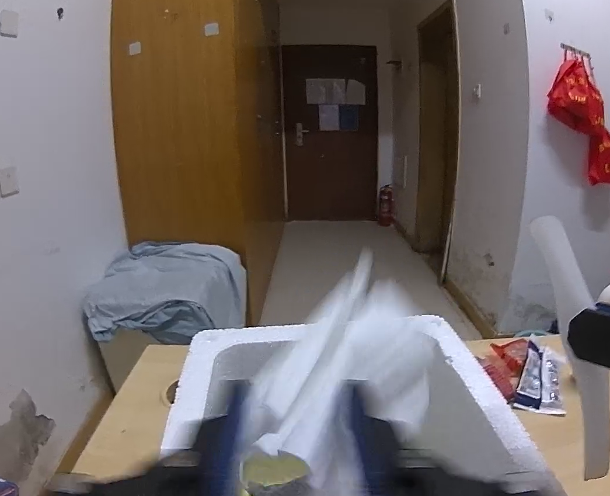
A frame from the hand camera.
depth of pixel (345, 156):
3.96 metres
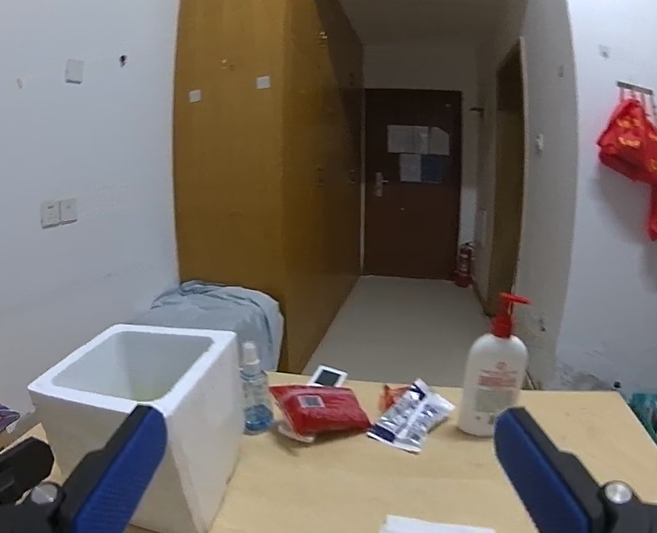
depth of pixel (623, 304):
1.40 metres
